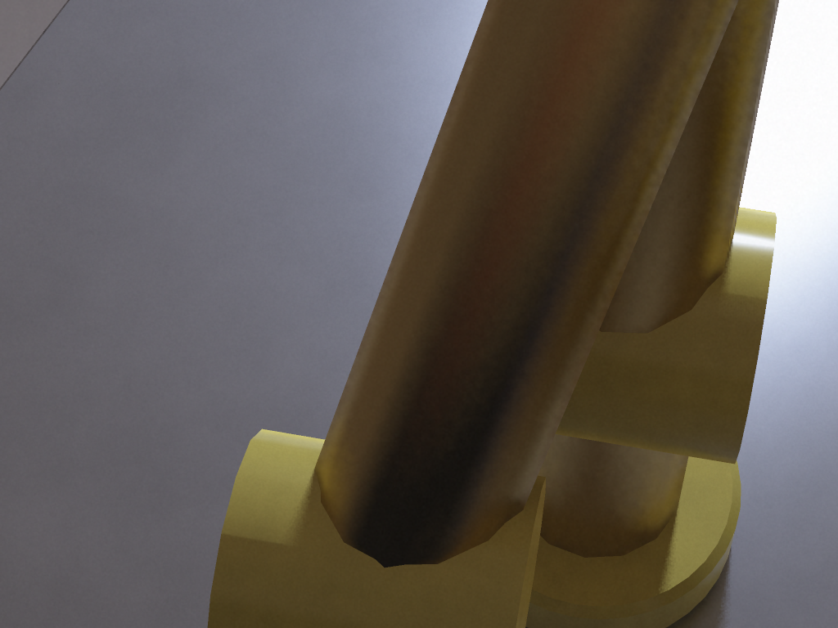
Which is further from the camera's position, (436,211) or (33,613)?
(33,613)

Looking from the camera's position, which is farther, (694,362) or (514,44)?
(694,362)

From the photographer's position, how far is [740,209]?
82.4cm

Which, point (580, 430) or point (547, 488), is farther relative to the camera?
point (547, 488)

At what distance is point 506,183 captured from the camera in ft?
2.25

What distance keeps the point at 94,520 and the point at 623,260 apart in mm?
358

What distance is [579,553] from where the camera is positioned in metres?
0.94

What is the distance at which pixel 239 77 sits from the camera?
1.10m

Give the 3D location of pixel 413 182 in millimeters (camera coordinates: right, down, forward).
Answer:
(-2, -62, 1072)

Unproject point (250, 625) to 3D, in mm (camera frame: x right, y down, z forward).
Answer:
(-55, 102, 749)

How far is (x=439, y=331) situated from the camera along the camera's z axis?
71.0 centimetres

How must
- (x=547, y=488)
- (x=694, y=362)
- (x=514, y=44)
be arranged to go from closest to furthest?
1. (x=514, y=44)
2. (x=694, y=362)
3. (x=547, y=488)

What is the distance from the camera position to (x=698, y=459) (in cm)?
96.0

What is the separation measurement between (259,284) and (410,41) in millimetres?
154

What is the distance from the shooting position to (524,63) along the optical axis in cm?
67.3

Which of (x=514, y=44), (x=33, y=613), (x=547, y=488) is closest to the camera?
(x=514, y=44)

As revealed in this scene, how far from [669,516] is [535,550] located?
0.15 metres

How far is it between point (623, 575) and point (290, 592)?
0.746 ft

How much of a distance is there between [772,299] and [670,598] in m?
0.17

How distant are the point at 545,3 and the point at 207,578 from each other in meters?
0.39

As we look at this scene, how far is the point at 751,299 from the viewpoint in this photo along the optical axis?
787 mm

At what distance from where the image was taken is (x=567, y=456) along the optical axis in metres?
0.87

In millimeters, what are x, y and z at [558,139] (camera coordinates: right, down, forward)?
(41, -52, 675)
